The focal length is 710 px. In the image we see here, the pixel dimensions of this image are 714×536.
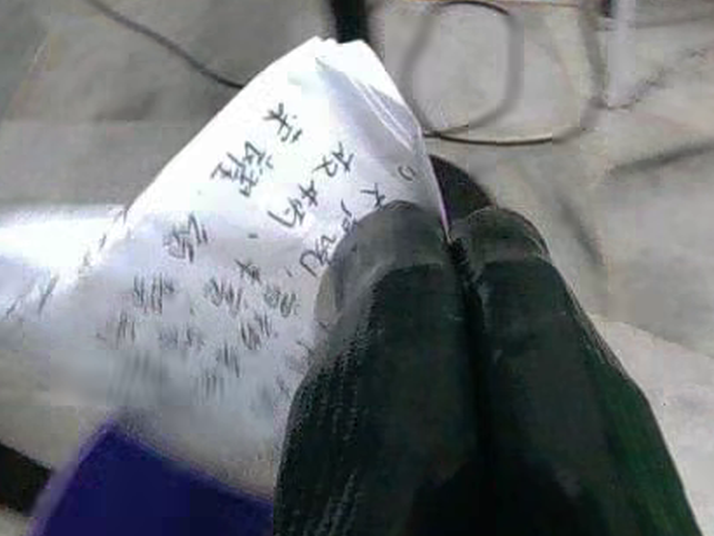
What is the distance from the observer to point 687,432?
69.0 centimetres

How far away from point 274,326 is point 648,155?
2.758 ft

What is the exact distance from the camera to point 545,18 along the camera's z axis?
96.9 centimetres

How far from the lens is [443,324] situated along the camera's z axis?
0.06 m

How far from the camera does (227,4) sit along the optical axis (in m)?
1.04

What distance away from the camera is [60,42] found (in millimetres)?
1023

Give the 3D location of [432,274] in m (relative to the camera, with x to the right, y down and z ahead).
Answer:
(0.007, 0.000, 0.070)

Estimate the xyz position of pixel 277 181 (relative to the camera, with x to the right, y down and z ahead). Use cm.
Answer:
(-1.1, -1.2, 9.9)

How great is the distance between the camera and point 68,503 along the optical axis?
1.421 feet

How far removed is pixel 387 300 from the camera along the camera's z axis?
0.07 meters

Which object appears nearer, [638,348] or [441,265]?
[441,265]

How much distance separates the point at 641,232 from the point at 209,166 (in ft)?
2.58

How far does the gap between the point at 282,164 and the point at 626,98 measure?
890mm

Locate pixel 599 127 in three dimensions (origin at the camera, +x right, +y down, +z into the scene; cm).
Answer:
(30.6, -17.7, 87.0)

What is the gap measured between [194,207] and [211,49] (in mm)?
961

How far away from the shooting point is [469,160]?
2.835ft

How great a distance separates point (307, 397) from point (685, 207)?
846mm

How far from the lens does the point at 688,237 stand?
795 millimetres

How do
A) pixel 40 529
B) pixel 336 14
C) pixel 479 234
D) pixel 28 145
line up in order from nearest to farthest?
1. pixel 479 234
2. pixel 40 529
3. pixel 336 14
4. pixel 28 145

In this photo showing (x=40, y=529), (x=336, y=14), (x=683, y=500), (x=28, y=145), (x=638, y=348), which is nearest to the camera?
(x=683, y=500)

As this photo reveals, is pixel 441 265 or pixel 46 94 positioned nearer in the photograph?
pixel 441 265

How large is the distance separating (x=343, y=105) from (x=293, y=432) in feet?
0.16

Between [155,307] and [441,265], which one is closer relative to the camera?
[441,265]
